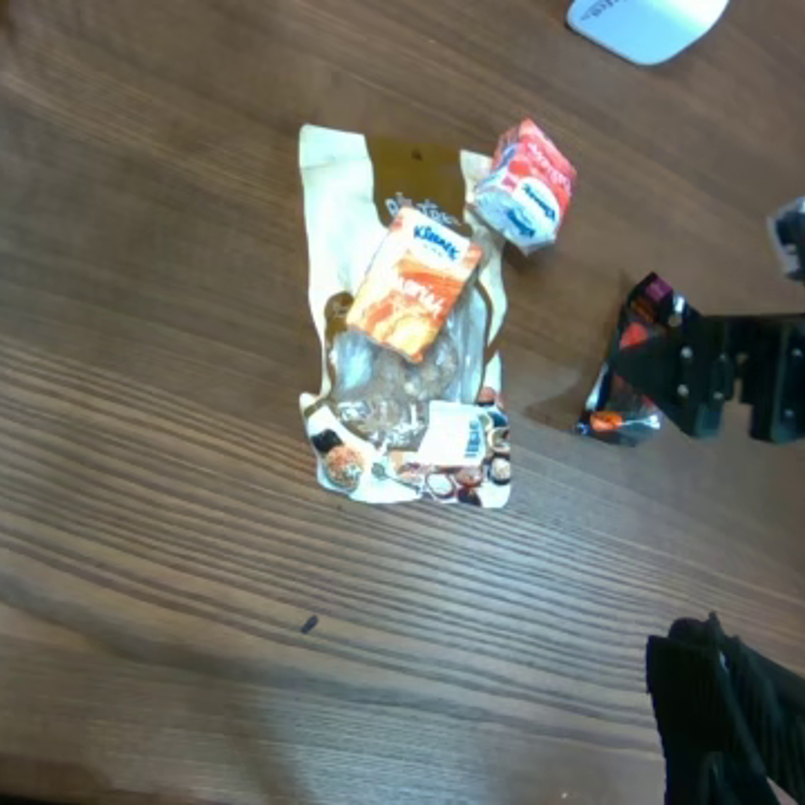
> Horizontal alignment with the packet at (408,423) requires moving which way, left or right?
Right.
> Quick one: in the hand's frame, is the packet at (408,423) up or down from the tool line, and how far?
12.9 centimeters down.
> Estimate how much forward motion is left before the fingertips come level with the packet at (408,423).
31.4 centimeters.
